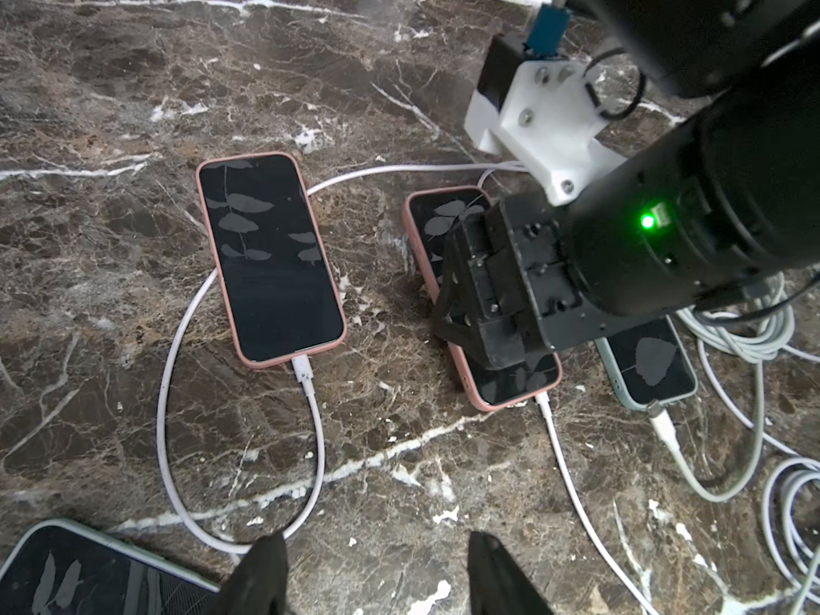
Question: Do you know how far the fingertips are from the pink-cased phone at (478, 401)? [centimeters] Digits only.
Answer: 18.2

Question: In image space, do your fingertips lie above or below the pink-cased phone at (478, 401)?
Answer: below

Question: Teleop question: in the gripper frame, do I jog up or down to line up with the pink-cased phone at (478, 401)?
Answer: down

